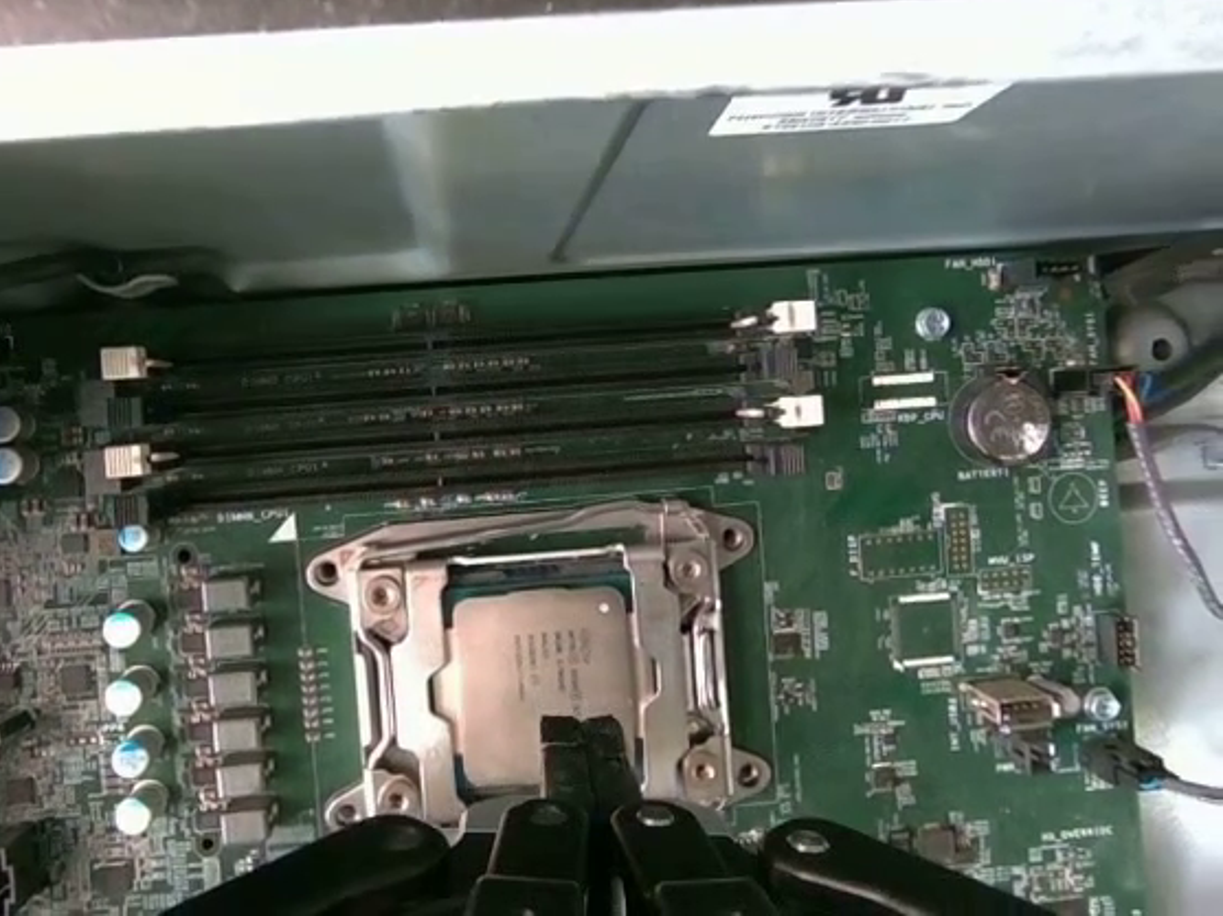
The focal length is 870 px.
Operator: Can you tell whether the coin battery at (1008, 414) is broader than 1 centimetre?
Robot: yes
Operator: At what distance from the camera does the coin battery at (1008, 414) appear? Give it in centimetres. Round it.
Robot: 20 centimetres
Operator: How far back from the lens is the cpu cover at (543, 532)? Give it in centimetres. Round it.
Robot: 20 centimetres
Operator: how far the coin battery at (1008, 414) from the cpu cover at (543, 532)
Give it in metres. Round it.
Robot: 0.11 metres
